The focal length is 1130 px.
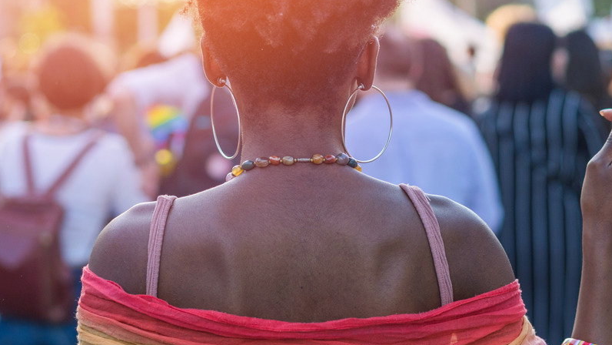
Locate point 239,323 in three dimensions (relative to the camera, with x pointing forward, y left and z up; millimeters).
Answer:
(1733, 100, -229)

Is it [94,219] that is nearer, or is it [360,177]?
[360,177]

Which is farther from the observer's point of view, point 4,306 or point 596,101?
point 596,101

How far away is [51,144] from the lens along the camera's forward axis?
4652 mm

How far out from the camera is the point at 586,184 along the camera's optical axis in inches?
77.0

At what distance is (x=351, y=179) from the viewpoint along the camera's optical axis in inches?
72.2

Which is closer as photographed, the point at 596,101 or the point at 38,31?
the point at 596,101

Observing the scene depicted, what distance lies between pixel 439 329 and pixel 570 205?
3.26m

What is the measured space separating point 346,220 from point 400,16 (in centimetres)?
4648

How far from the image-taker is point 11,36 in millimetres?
45455

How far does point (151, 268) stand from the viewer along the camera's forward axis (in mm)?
1773

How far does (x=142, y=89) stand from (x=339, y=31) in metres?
4.93

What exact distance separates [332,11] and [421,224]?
14.4 inches

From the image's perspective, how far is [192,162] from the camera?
5.60m

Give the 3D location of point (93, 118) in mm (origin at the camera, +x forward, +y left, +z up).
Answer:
(6787, 1261, 319)

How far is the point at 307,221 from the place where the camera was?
5.86 feet

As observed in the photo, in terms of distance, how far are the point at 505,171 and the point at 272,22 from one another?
342cm

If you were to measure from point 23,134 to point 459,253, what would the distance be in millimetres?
3219

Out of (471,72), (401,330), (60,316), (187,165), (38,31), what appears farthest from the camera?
(38,31)

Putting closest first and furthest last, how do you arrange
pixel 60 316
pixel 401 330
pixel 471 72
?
pixel 401 330 < pixel 60 316 < pixel 471 72

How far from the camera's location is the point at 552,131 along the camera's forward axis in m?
4.90

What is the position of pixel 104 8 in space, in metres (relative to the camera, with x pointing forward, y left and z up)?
(26.25, 4.63, 3.77)

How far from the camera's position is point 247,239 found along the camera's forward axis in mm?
1775
